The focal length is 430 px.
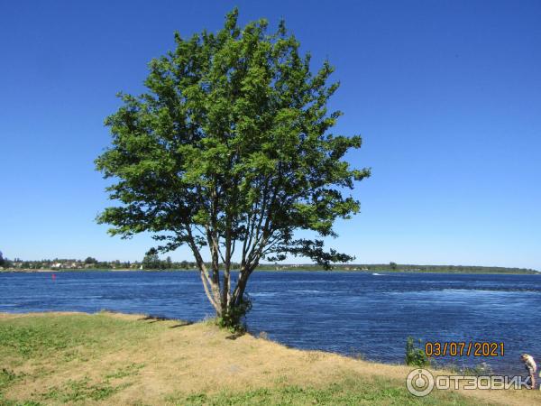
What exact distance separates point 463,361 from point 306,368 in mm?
15501

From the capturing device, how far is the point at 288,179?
2084 cm

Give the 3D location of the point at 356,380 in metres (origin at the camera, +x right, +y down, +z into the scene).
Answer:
(2.90, 5.97, 14.35)

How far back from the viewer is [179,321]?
25.5m

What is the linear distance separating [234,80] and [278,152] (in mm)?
4910

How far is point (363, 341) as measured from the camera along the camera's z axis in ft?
109

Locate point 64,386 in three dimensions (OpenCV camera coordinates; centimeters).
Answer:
(-734, 654, 1519)

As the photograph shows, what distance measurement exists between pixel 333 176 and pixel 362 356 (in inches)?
379

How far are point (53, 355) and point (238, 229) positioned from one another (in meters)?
10.6

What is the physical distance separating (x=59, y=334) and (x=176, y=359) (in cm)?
959

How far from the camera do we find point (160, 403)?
42.9ft

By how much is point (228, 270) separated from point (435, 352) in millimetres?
16718

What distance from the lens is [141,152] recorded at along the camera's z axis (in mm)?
21906

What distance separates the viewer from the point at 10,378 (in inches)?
631

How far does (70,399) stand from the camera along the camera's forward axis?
45.2 ft

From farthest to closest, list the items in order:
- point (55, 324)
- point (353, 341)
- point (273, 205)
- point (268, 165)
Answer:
1. point (353, 341)
2. point (55, 324)
3. point (273, 205)
4. point (268, 165)

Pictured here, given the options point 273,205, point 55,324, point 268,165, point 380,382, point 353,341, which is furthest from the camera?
point 353,341

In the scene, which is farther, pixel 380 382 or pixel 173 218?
pixel 173 218

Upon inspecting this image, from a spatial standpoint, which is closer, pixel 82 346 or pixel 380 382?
pixel 380 382

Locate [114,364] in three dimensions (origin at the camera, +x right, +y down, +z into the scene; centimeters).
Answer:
(-644, 670, 1764)

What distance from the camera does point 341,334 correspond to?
119ft

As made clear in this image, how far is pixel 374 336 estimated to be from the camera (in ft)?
118

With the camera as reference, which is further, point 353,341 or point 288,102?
point 353,341
